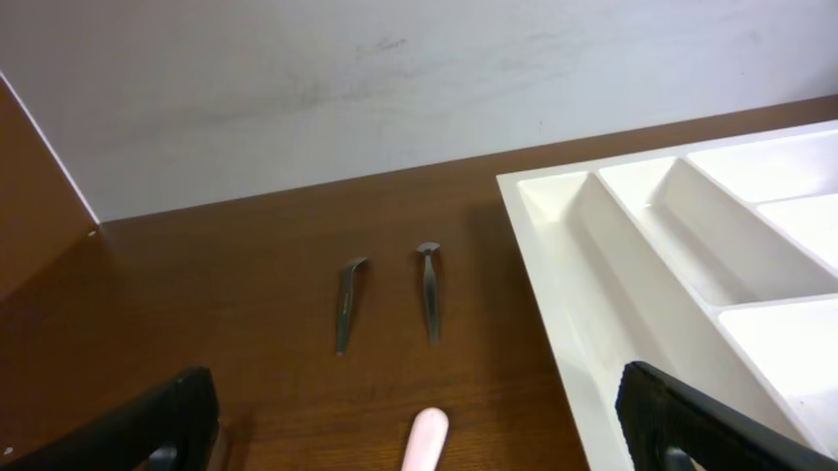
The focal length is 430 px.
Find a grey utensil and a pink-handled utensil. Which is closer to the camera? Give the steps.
Grey utensil: at (356, 262), depth ≈ 43.1 cm
Pink-handled utensil: at (428, 431), depth ≈ 25.6 cm
Compare the depths: 25.6 < 43.1
Closer to the camera: pink-handled utensil
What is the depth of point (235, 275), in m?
0.46
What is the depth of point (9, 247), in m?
0.53
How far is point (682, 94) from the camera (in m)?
0.57
